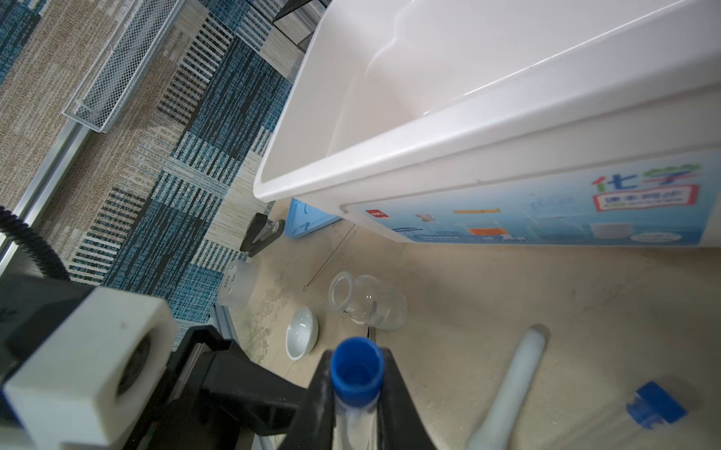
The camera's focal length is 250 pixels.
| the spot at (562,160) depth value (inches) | 3.7 |
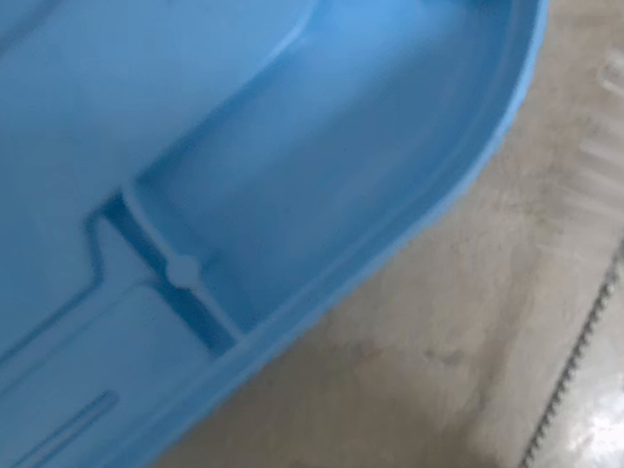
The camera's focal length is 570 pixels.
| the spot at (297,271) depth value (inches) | 3.3 |
